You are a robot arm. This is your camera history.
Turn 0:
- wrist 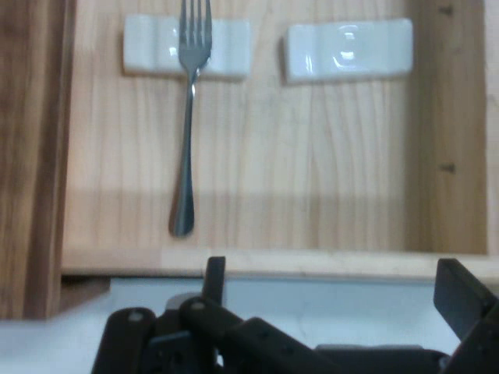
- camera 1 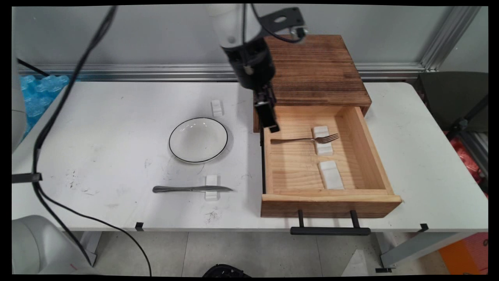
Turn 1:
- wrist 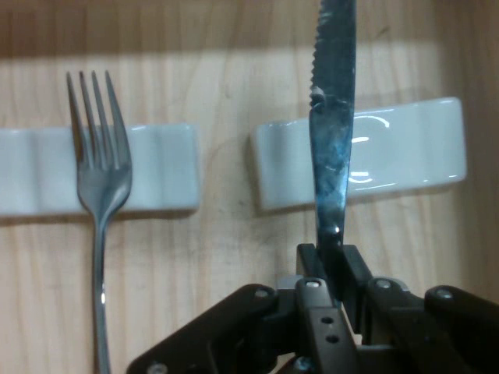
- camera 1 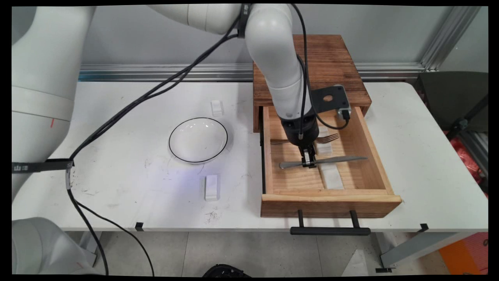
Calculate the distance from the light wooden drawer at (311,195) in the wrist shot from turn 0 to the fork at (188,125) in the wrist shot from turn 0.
The direct distance between the light wooden drawer at (311,195) in the wrist shot from turn 0 and the fork at (188,125) in the wrist shot from turn 0 works out to 5 inches.
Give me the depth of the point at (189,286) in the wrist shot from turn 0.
From the lens, the point at (189,286) in the wrist shot from turn 0 is about 16 inches away.
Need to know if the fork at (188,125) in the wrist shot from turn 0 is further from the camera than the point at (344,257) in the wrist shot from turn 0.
Yes
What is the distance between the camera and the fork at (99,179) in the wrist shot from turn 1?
Relative to the camera, the fork at (99,179) in the wrist shot from turn 1 sits at a depth of 9 inches.
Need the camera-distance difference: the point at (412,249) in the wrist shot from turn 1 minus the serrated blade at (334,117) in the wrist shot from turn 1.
Compared with the serrated blade at (334,117) in the wrist shot from turn 1, the point at (412,249) in the wrist shot from turn 1 is farther from the lens by 3 inches.
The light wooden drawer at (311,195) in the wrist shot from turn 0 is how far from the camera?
Seen from the camera, the light wooden drawer at (311,195) in the wrist shot from turn 0 lies at a depth of 16 inches.
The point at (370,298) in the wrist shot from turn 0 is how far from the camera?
The range from the camera to the point at (370,298) in the wrist shot from turn 0 is 16 inches.
